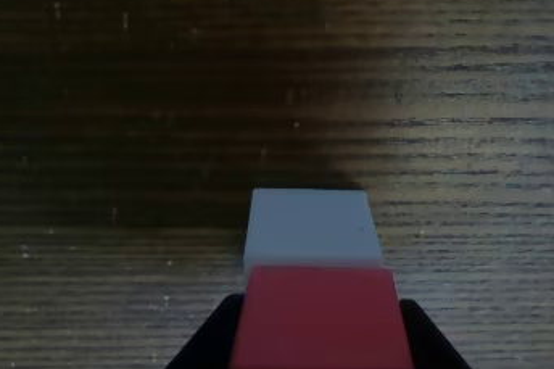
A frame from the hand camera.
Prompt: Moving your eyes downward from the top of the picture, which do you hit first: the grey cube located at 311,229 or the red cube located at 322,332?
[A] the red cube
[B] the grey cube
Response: [B]

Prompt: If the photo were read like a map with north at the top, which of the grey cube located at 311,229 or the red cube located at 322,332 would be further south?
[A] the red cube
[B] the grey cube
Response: [A]

